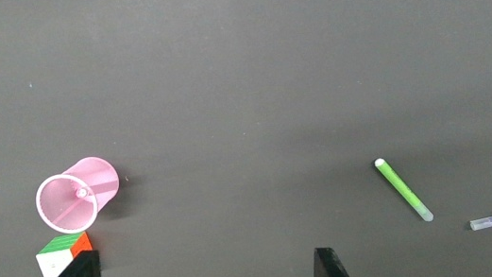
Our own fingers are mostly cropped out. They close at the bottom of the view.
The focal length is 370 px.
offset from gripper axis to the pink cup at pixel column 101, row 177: Left 19 cm, then down 4 cm.
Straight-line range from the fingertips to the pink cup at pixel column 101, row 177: 45 cm.
